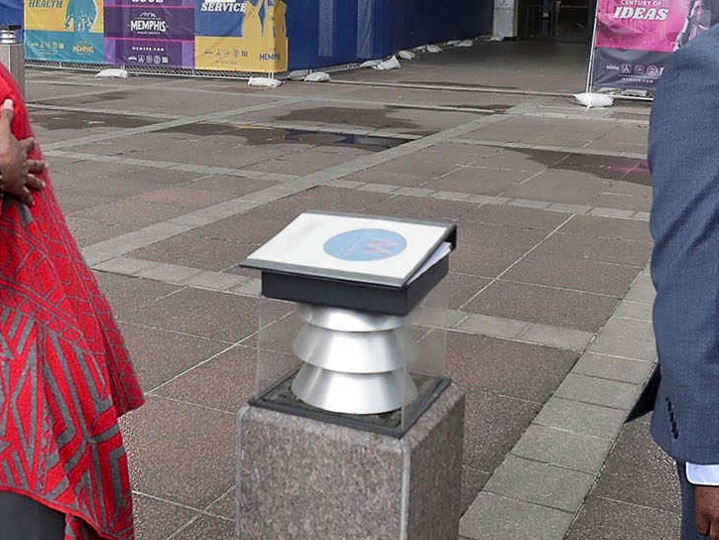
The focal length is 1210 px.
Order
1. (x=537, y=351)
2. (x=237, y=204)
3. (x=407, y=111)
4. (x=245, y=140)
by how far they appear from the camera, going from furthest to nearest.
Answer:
(x=407, y=111) > (x=245, y=140) > (x=237, y=204) > (x=537, y=351)

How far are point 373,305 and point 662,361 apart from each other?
0.55m

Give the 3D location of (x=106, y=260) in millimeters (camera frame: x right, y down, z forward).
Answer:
(-1560, -57, 7360)

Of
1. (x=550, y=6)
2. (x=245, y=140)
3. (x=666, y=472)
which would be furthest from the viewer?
(x=550, y=6)

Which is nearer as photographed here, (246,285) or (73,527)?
(73,527)

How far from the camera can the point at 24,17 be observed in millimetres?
21952

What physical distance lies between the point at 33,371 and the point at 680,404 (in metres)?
1.14

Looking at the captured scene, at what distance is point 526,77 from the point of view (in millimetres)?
22482

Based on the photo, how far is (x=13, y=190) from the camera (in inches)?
71.8

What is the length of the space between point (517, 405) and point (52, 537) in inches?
134

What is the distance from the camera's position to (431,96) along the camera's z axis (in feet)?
61.2

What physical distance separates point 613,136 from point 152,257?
8153 millimetres

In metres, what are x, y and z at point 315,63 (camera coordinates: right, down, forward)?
(-0.79, -3.64, 21.40)

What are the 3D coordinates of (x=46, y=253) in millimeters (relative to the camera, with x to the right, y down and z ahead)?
(-525, -27, 1995)

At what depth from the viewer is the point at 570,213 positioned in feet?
31.1

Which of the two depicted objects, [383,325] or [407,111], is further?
[407,111]

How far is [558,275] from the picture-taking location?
24.5 ft

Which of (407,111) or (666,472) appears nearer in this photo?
(666,472)

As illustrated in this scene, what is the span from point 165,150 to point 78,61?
10433 millimetres

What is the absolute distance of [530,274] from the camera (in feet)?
24.6

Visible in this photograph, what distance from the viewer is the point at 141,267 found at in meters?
7.21

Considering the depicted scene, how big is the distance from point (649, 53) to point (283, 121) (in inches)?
230

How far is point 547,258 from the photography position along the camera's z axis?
793 centimetres
